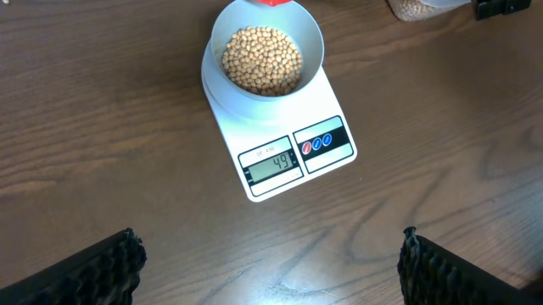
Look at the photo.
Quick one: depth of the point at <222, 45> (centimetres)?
30.6 centimetres

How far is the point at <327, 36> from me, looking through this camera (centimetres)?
39.3 centimetres

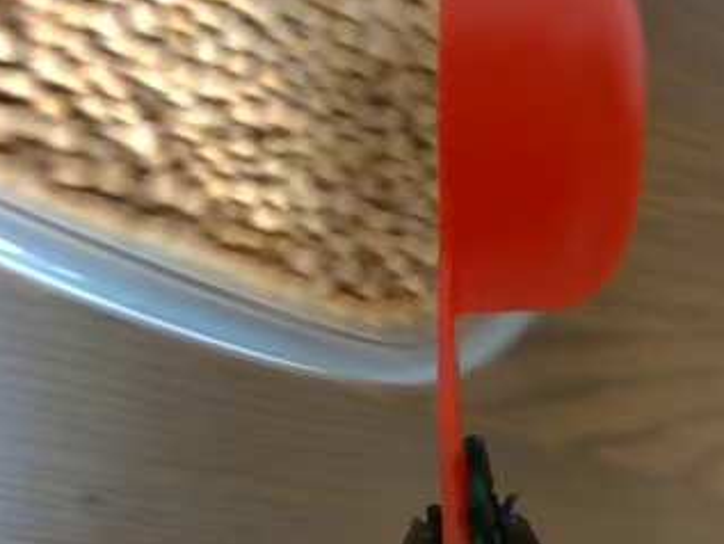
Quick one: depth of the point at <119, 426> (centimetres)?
22.9 centimetres

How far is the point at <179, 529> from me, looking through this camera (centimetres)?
24.0 centimetres

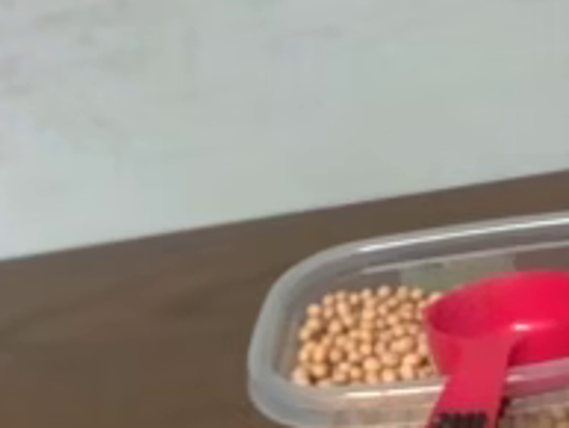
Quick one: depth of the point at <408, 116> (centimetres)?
60.5 centimetres

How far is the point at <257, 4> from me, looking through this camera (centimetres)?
58.7 centimetres

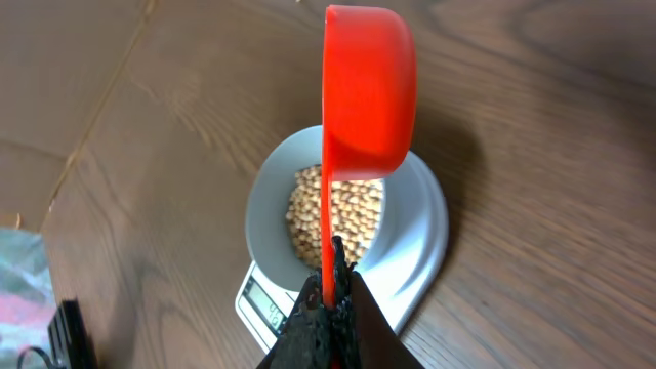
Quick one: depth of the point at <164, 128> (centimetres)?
57.0 centimetres

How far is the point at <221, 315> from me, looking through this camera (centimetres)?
37.0 centimetres

